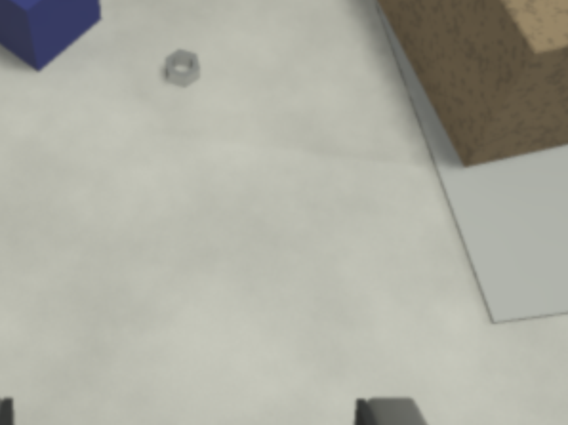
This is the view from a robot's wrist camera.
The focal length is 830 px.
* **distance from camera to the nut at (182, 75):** 39.6 centimeters
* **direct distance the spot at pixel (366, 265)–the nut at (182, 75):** 12.5 centimeters
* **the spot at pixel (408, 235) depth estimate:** 38.2 centimeters
